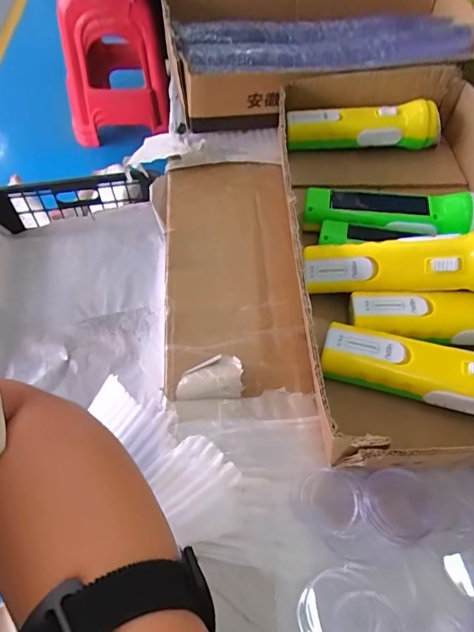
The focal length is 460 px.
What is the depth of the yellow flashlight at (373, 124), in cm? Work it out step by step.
Opposite edges: (286, 130), (441, 122)
Physical size ≈ 17.1 cm
Apparent size = √((441 − 286)² + (130 − 122)²) = 155 px
Distance from the camera = focal length × physical size / apparent size = 460 × 17.1 / 155 = 50.7 cm
